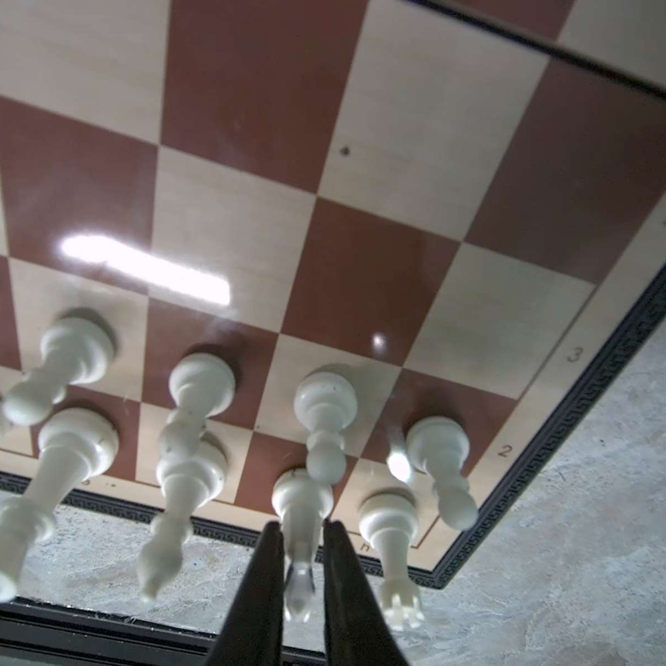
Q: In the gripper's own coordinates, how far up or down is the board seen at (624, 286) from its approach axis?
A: It's 5.9cm up in the gripper's frame.
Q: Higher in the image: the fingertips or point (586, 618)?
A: The fingertips are higher in the image.
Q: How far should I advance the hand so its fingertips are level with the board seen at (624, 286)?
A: Around 1.3cm to go.
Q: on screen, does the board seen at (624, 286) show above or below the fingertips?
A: The board seen at (624, 286) appears above the fingertips in the image.
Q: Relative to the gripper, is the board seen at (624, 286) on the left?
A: no
